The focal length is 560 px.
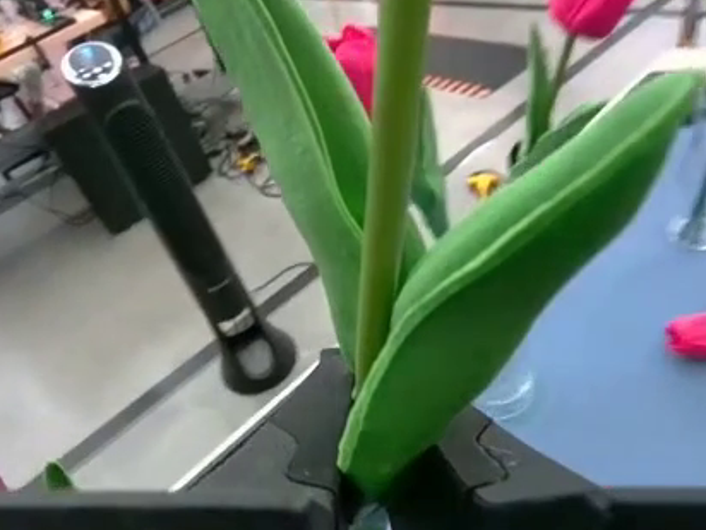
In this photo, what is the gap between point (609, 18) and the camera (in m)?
0.264

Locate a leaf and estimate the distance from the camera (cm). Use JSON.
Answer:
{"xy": [364, 462], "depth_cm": 7.2}

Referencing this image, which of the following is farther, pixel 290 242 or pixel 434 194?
pixel 290 242

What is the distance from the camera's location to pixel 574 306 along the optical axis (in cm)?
51.6

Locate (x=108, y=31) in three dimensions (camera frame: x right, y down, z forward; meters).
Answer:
(-1.347, -1.284, 2.979)

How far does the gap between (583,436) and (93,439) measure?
5.293ft

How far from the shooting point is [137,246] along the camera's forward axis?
2418mm

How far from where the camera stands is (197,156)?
103.90 inches

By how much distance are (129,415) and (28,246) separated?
1483 mm

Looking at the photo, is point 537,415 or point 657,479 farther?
point 537,415

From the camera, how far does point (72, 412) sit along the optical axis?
1754mm

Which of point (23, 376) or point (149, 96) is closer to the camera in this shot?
point (23, 376)

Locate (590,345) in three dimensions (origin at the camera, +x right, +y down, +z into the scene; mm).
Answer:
(199, 68, 480)

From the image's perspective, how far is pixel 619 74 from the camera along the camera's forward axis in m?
2.483

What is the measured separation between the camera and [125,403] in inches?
67.80

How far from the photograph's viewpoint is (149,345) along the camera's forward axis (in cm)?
190.4

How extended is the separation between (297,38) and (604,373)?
0.447 metres

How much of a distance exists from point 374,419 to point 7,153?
9.311 feet
